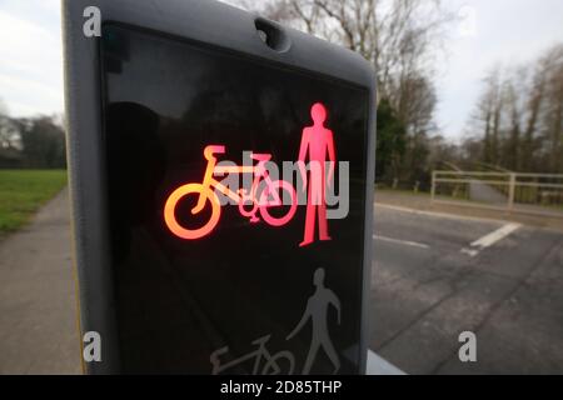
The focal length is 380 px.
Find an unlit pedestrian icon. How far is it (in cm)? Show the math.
Position in the image: (319, 323)
Edges: (307, 374), (320, 268)
Size in pixels = √((320 − 307)² + (374 − 268)²) = 107 px
Actual size ≈ 7.8 cm
Distance = focal length × actual size ÷ size in pixels = 380 × 7.8 ÷ 107 = 27.7 cm
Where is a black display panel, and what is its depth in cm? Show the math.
Position in the image: (228, 246)
Edges: (183, 41), (270, 371)
Size in pixels = √((270 − 183)² + (371 − 41)²) = 341 px
Actual size ≈ 19.8 cm
Distance = focal length × actual size ÷ size in pixels = 380 × 19.8 ÷ 341 = 22.1 cm
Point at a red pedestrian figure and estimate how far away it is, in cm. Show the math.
Position in the image: (318, 171)
Edges: (309, 244), (318, 103)
Size in pixels = √((318 − 309)² + (244 − 103)²) = 141 px
Actual size ≈ 9.8 cm
Distance = focal length × actual size ÷ size in pixels = 380 × 9.8 ÷ 141 = 26.4 cm
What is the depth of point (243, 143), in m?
0.23
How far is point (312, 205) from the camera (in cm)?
26.3
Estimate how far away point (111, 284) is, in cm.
19.1
